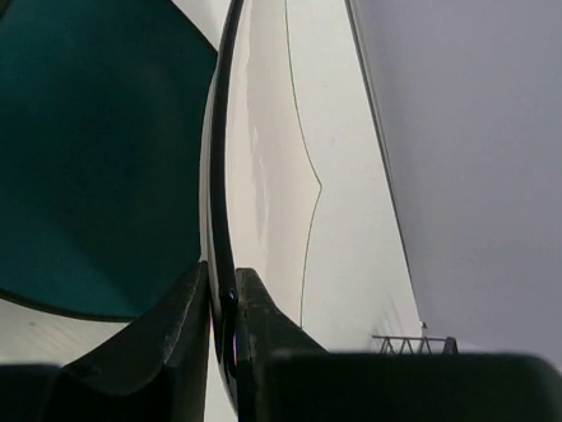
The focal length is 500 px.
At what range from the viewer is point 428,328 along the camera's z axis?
1.082 m

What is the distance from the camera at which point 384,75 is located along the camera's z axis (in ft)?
2.112

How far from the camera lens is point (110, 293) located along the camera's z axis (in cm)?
27.5

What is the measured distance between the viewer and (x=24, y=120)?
217mm

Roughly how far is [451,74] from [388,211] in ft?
0.725

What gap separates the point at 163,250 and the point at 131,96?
96mm

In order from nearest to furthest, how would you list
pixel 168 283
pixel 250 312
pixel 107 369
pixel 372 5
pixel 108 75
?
pixel 107 369 → pixel 250 312 → pixel 108 75 → pixel 168 283 → pixel 372 5

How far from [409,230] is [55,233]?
0.703 metres

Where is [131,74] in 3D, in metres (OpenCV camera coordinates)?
(-0.081, -0.074, 0.265)

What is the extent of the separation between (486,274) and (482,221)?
138 millimetres

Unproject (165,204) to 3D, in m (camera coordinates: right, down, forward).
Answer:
(-0.071, -0.004, 0.302)

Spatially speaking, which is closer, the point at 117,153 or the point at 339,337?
the point at 117,153

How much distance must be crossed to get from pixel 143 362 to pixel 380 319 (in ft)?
2.451

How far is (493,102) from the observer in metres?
0.606

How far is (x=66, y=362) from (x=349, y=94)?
1.370ft

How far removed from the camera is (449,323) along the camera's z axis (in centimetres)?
103.3

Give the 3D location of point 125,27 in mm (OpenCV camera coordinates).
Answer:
(-82, -97, 257)

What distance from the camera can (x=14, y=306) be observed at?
245mm

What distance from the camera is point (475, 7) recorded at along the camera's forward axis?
52.8cm

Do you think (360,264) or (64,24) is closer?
(64,24)

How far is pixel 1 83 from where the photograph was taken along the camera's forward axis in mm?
206

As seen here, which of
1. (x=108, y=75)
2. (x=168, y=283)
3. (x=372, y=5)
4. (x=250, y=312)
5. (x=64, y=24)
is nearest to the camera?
(x=250, y=312)
